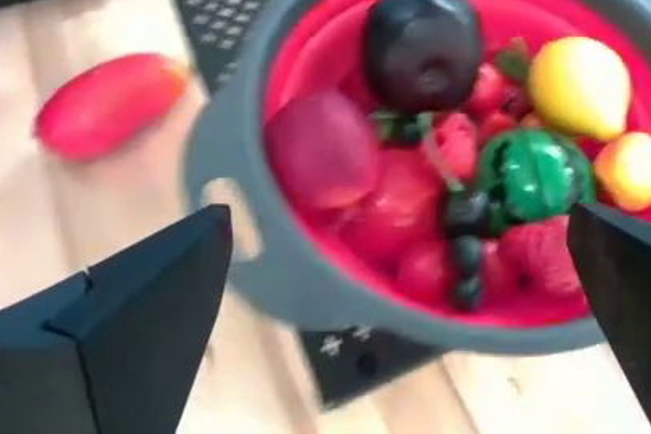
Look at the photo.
If the strawberry seen at (x=531, y=247) and the dark round fruit seen at (x=424, y=42) were swept leftward together in the camera's view, which of the dark round fruit seen at (x=424, y=42) or the strawberry seen at (x=531, y=247) would be at the back, liable to be bumped from behind?
=> The strawberry
Which side of the dark round fruit seen at (x=424, y=42), left or right from the camera's view, can a gripper come in from sideways with no risk of bumping the yellow fruit seen at (x=581, y=90)?
=> Left
In a left-right flipped copy of this image, is the yellow fruit seen at (x=581, y=90) to the right or left of the gripper?
=> Left
